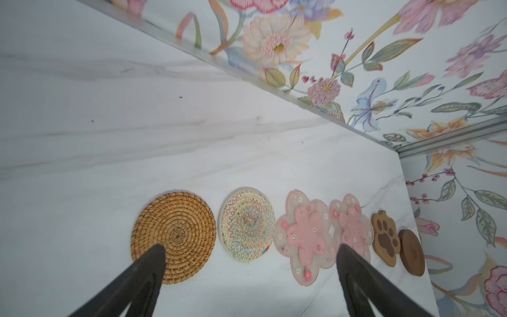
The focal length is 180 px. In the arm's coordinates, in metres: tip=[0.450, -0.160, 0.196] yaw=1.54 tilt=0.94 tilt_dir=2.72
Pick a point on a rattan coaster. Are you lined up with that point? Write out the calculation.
Rattan coaster: at (175, 222)
Spot straight below the gripper: (186, 240)
Error right in the picture: about -0.018 m
Error up in the picture: about 0.021 m
Picture right, in the arm's axes = (cos(yaw), sin(yaw)) = (cos(1.54), sin(1.54)) = (0.031, 1.000)
Picture up, in the arm's axes = (-sin(yaw), cos(yaw)) = (-1.000, 0.031)
Move = error right * picture right + error up * picture up = -0.018 * (0.031, 1.000) + 0.021 * (-1.000, 0.031) = (-0.022, -0.017) m
Target = tip + move = (0.450, -0.160) + (-0.022, -0.017) = (0.428, -0.177) m
Distance to move = sqrt((-0.022)^2 + (-0.017)^2) = 0.028 m
Lined up (within 0.02 m)? 0.028 >= 0.02, so no
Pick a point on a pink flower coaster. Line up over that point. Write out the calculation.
Pink flower coaster: at (303, 240)
Spot straight below the gripper: (186, 240)
Error right in the picture: about 0.218 m
Error up in the picture: about -0.005 m
Picture right, in the arm's axes = (cos(yaw), sin(yaw)) = (cos(1.54), sin(1.54)) = (0.031, 1.000)
Picture up, in the arm's axes = (-sin(yaw), cos(yaw)) = (-1.000, 0.031)
Move = error right * picture right + error up * picture up = 0.218 * (0.031, 1.000) + (-0.005) * (-1.000, 0.031) = (0.012, 0.218) m
Target = tip + move = (0.450, -0.160) + (0.012, 0.218) = (0.462, 0.058) m
Distance to move = sqrt(0.012^2 + 0.218^2) = 0.218 m
Lined up already (within 0.02 m)? 0.218 >= 0.02, so no
